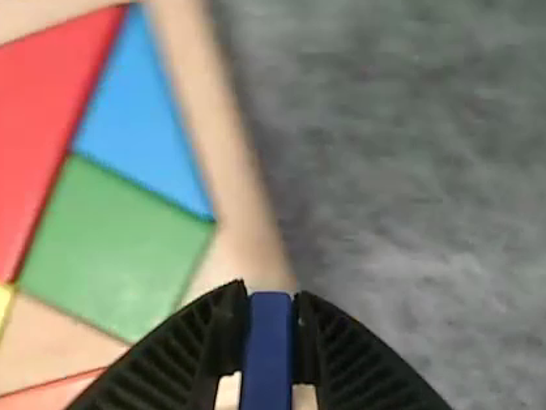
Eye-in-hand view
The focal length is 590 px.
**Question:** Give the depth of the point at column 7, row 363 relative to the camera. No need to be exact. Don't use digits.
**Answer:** One hundred sixty-six millimetres

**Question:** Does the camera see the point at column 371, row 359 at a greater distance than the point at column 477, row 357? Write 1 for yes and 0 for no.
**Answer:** 0

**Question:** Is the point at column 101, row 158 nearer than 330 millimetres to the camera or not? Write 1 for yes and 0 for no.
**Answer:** 1

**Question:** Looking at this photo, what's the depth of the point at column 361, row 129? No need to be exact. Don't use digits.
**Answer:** One hundred thirty-four millimetres

